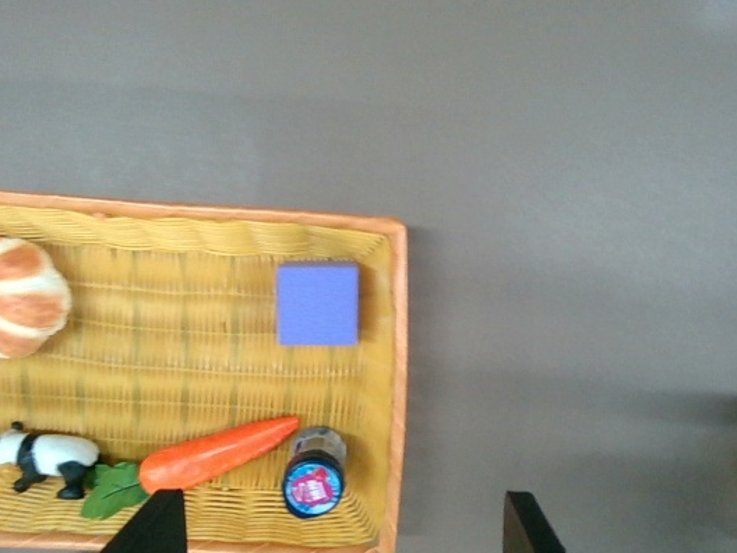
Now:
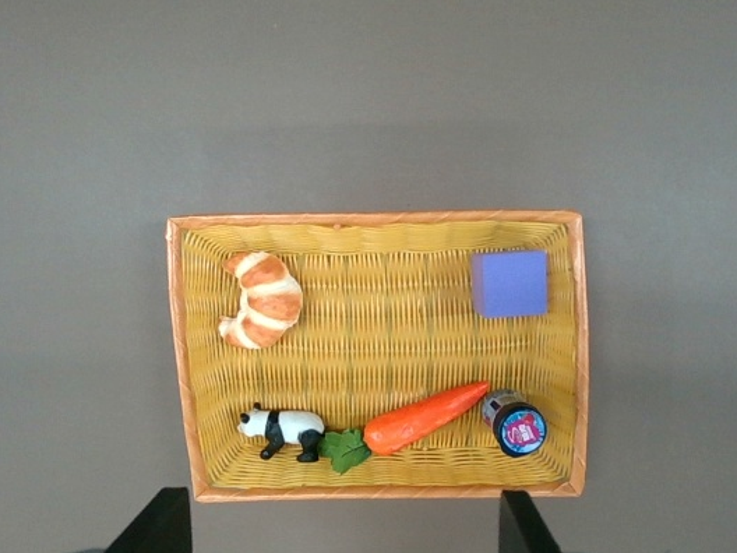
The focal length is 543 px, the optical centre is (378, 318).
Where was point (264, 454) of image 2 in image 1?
[17, 486]
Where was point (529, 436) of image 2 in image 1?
[320, 494]
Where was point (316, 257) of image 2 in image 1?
[97, 250]
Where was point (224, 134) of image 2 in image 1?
out of view
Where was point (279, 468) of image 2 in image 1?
[36, 504]
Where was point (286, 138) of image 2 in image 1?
[61, 97]
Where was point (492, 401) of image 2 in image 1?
[299, 441]
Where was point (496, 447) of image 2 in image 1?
hidden
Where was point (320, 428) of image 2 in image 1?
[88, 458]
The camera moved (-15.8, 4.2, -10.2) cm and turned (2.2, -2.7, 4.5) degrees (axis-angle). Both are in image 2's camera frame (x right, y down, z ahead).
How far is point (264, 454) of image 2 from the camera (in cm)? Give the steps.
In image 1: (17, 486)
Lens distortion: small
Corrected for the turn = (17, 486) rotated by (-2.2, 2.7, -4.5) degrees = (63, 530)
Shift in x = 63 − 264 = -201 px
Pixels from centre = 63 − 378 = -315 px
Depth = (focal length × move right − pixels from centre × move ahead) / shift = (543 × (-15.8) − (-315) × (-10.2)) / (-201) = (-8579.4 − 3213) / (-201) = -11792.4 / (-201) = 58.7 cm
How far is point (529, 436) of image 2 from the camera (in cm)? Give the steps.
In image 1: (320, 494)
Lens distortion: small
Corrected for the turn = (320, 494) rotated by (-2.2, 2.7, -4.5) degrees = (360, 520)
Shift in x = 360 − 529 = -169 px
Pixels from centre = 360 − 378 = -18 px
Depth = (focal length × move right − pixels from centre × move ahead) / shift = (543 × (-15.8) − (-18) × (-10.2)) / (-169) = (-8579.4 − 183.6) / (-169) = -8763 / (-169) = 51.9 cm
